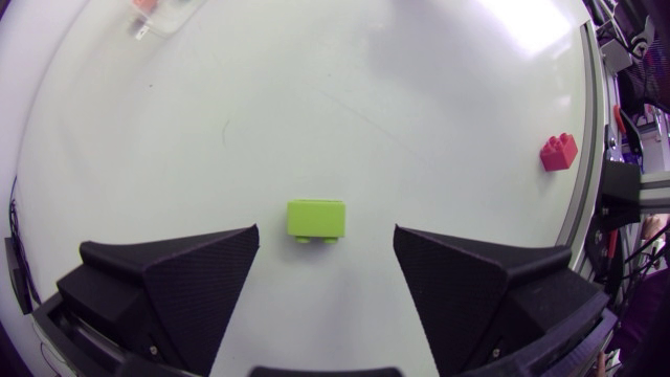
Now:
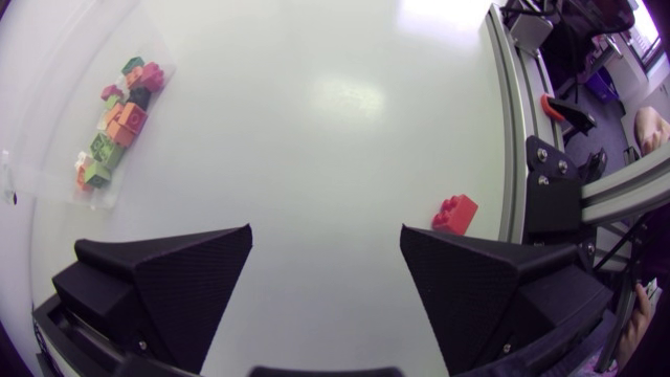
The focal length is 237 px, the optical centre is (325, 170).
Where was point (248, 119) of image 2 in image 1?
out of view
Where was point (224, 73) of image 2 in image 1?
out of view
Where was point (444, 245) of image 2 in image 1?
on the gripper
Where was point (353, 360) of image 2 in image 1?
hidden
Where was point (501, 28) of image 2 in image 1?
[594, 41]
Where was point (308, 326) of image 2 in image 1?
[424, 218]
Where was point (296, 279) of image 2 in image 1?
[429, 154]
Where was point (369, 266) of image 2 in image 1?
[495, 166]
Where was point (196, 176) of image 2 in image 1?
[323, 13]
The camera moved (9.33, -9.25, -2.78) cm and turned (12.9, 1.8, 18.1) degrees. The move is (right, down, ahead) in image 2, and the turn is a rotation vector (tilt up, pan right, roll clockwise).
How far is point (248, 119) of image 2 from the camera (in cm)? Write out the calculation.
In image 1: out of view, so can't triangulate
Depth by eye ≈ 24.0 cm
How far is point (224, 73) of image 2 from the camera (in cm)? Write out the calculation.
In image 1: out of view, so can't triangulate
Depth by eye ≈ 26.4 cm
